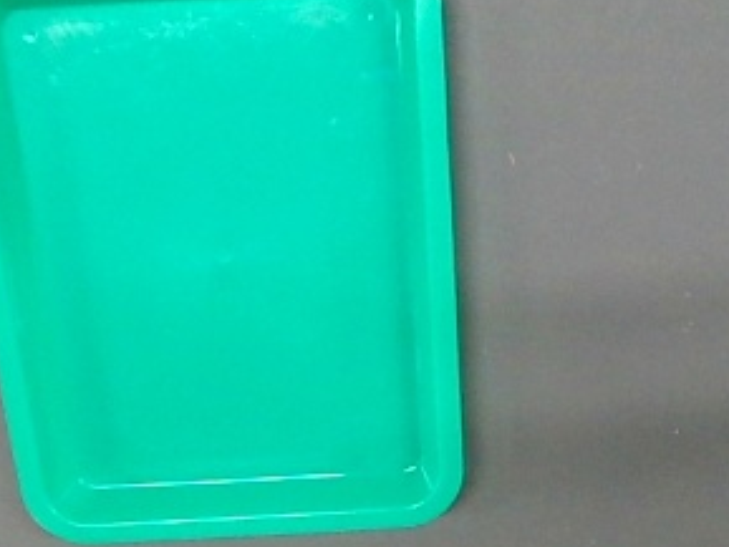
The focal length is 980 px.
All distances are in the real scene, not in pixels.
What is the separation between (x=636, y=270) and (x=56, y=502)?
37.2cm

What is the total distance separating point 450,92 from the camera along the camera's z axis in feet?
1.805

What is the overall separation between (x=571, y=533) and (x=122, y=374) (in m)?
0.296

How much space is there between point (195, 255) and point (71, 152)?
89 mm

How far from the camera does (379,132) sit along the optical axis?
21.89 inches

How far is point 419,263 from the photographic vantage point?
55.0cm

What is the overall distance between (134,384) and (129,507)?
0.252ft

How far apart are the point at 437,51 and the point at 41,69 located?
0.719 ft

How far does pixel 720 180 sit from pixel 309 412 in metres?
0.277

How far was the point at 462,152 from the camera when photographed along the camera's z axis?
55.7 cm

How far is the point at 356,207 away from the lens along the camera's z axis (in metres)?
0.566

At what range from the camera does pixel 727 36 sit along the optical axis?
536mm

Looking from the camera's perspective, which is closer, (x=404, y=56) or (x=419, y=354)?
(x=404, y=56)

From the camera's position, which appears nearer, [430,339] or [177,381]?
[430,339]

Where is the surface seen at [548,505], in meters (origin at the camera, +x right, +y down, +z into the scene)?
(0.116, 0.146, 0.601)

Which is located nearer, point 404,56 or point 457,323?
point 404,56

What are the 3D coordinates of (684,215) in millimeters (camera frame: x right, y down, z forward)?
(185, -33, 558)

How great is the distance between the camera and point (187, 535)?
0.589m

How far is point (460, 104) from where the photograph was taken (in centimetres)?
55.2

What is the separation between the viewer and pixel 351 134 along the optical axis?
557 millimetres

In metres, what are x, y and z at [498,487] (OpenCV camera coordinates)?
(0.084, 0.134, 0.600)
